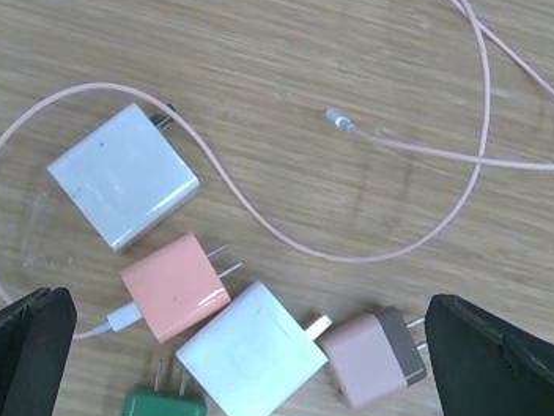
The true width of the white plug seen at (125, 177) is 54 millimeters.
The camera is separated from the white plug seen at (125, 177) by 307 millimeters.
